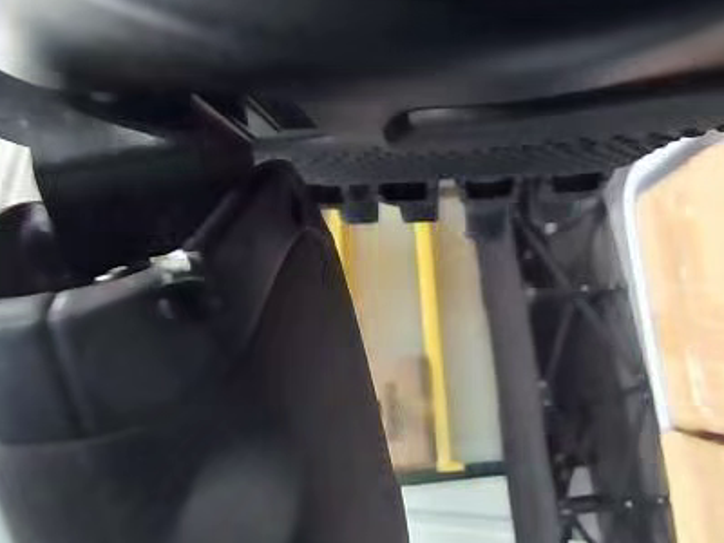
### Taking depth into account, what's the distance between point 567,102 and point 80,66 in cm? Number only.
5.6

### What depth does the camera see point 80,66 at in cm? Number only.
6.2

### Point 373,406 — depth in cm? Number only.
9.7

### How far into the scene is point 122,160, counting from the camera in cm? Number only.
6.8

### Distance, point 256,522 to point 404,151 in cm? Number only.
5.5

